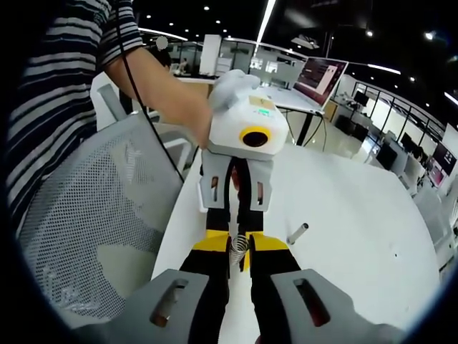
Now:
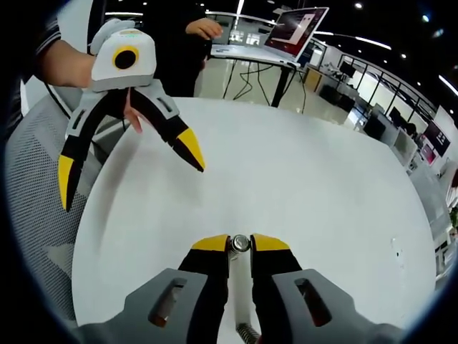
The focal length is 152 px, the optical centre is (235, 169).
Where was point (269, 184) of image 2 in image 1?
[306, 204]
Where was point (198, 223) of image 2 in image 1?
[268, 225]
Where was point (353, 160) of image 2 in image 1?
[362, 188]
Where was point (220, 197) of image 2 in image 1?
[279, 210]
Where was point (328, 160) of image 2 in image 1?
[343, 189]
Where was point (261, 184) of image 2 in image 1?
[301, 203]
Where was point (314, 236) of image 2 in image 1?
[334, 235]
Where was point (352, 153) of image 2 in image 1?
[361, 183]
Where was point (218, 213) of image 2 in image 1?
[279, 219]
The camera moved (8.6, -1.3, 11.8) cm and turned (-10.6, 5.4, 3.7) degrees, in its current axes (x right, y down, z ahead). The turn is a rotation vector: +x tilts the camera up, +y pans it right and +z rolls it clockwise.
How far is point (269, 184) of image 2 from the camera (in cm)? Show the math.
Match in image 1: (306, 204)
Lens distortion: too large to triangulate
Depth: about 22.9 cm
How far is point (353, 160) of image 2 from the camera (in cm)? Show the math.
Match in image 1: (362, 188)
Lens distortion: too large to triangulate
Depth: about 33.3 cm
